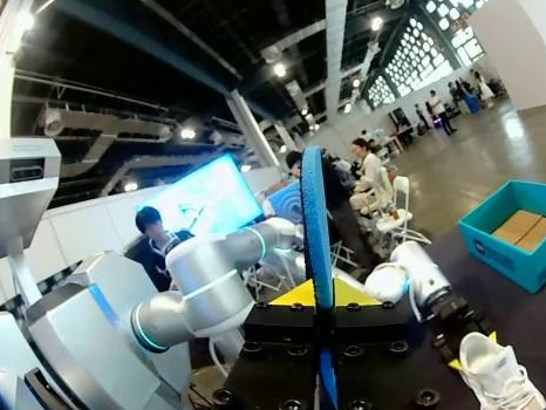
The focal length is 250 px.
> The spot at x=475, y=103 — depth? (in feet)
16.7
> How far from the camera would you say the spot at x=497, y=301 is? (in feet)
1.4
> Give the depth of the spot at x=292, y=108 relative to the camera. (in feet)
23.7
> Quick one: depth of the spot at x=533, y=135? (in feet)
6.7
> camera to the spot at x=480, y=172 distance pls
(in feet)
8.4
> In this picture, how far from the camera is the spot at x=506, y=41? (in feet)
7.5
> If I drew a straight line from the spot at x=506, y=41 to the spot at x=292, y=108, how long would it be? (in feet)
20.4
